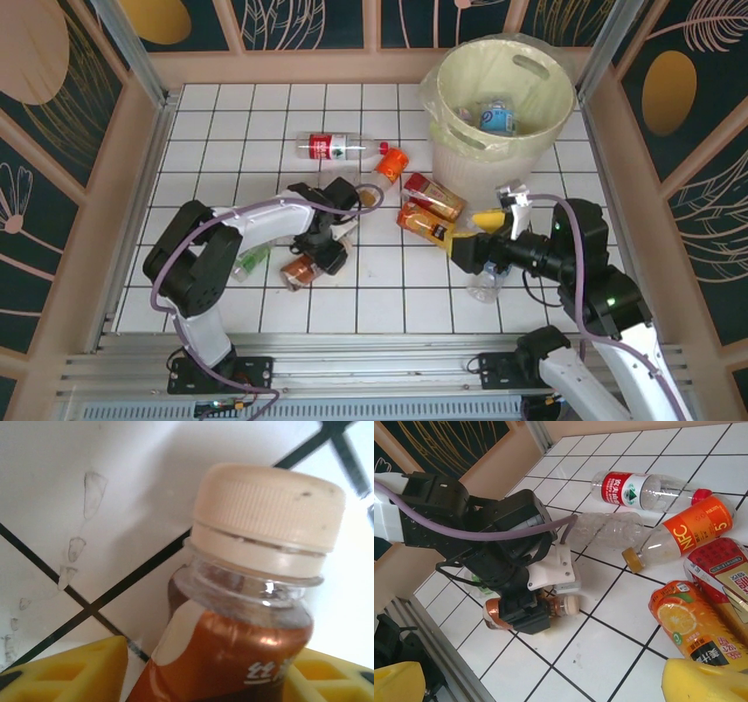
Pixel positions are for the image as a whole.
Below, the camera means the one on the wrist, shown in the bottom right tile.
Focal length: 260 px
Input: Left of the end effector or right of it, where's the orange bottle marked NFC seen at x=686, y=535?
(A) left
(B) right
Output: B
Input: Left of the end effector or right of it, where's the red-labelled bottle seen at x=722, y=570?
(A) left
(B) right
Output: B
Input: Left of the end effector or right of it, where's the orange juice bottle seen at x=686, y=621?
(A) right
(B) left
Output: A
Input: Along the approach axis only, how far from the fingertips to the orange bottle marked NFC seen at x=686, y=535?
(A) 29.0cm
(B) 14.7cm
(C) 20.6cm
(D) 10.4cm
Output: A
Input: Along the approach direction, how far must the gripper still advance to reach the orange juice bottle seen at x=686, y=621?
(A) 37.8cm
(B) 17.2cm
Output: B
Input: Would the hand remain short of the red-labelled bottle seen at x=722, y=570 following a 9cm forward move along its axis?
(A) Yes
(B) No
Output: A
